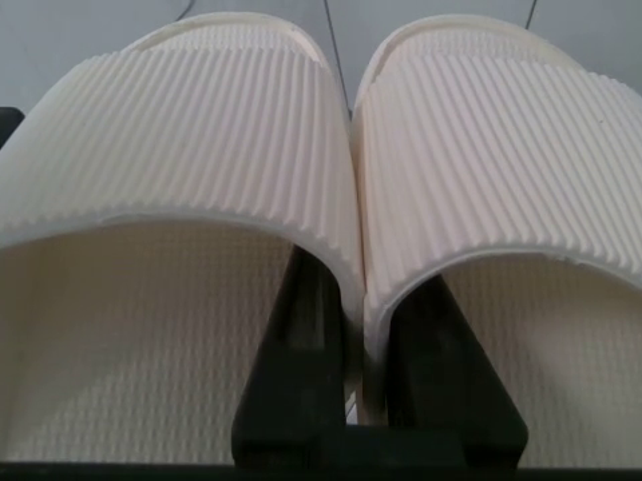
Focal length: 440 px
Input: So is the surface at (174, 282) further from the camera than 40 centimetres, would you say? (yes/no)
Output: no
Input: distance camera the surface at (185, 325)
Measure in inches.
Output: roughly 5.5 inches
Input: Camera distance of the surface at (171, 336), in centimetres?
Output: roughly 13.8 centimetres
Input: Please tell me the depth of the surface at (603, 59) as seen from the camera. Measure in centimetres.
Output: roughly 37.8 centimetres
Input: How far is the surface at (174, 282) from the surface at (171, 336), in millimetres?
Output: roughly 17 millimetres
